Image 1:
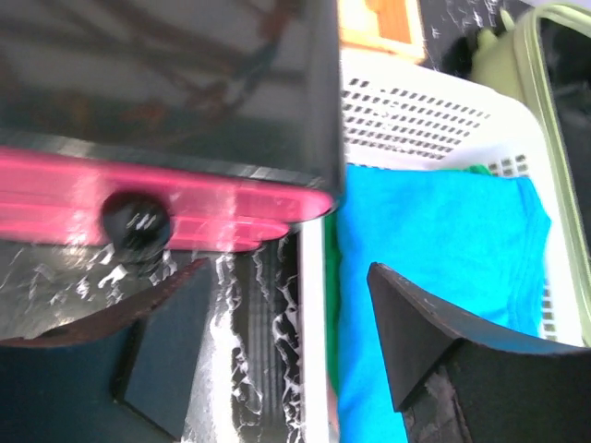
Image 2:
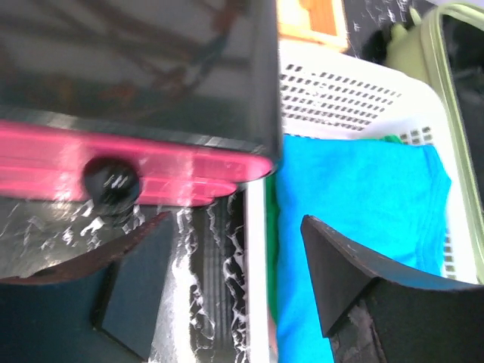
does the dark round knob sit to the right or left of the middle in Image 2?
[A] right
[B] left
B
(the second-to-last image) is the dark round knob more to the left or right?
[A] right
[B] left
B
